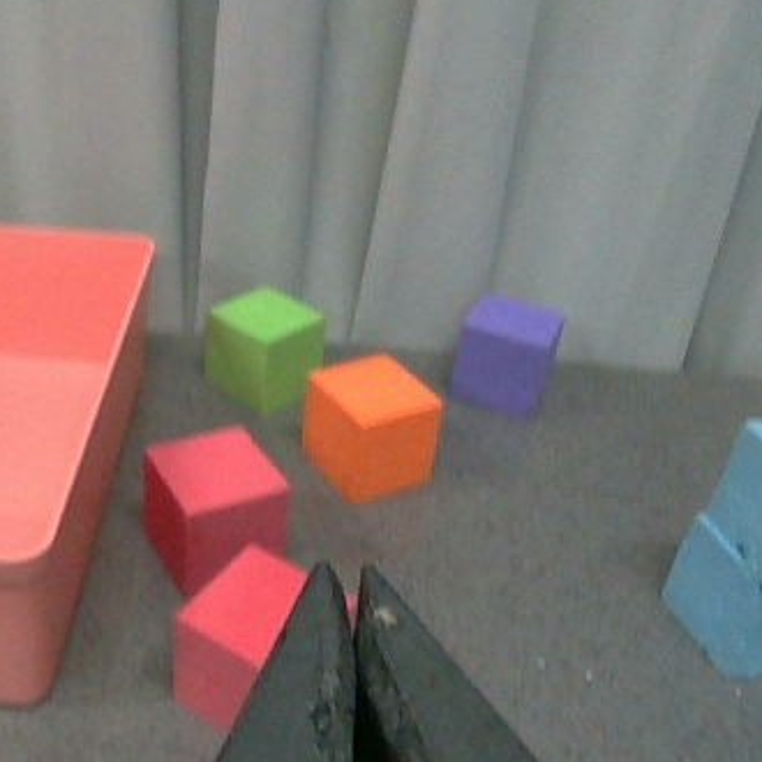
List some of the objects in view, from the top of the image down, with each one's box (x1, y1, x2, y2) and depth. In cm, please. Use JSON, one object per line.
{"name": "green cube", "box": [206, 286, 326, 413], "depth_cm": 61.2}
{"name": "purple cube", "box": [450, 293, 563, 418], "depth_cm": 63.7}
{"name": "orange cube", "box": [302, 353, 443, 503], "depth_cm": 53.0}
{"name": "pink cube", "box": [143, 425, 289, 596], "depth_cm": 46.5}
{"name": "pink cube", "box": [173, 545, 307, 734], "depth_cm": 39.1}

